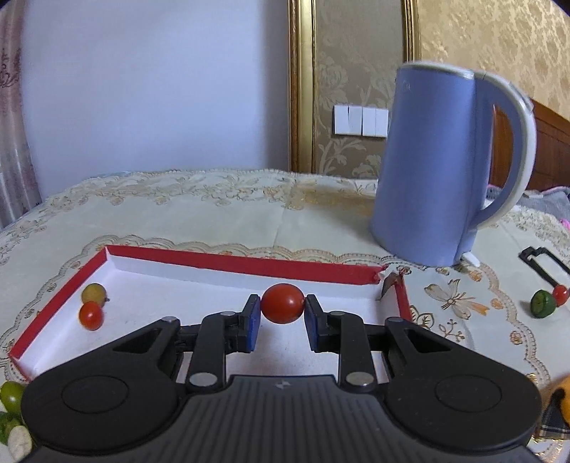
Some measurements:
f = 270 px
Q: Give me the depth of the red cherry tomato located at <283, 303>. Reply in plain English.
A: The estimated depth of the red cherry tomato located at <283, 303> from the camera is 0.129 meters.
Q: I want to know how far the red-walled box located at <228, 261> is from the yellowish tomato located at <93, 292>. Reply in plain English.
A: The segment joining the red-walled box located at <228, 261> and the yellowish tomato located at <93, 292> has a length of 0.144 meters.
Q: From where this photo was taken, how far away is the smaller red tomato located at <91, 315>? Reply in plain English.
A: From the look of it, the smaller red tomato located at <91, 315> is 0.192 meters from the camera.
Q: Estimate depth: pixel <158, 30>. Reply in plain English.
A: Pixel <158, 30> is at a depth of 0.623 meters.
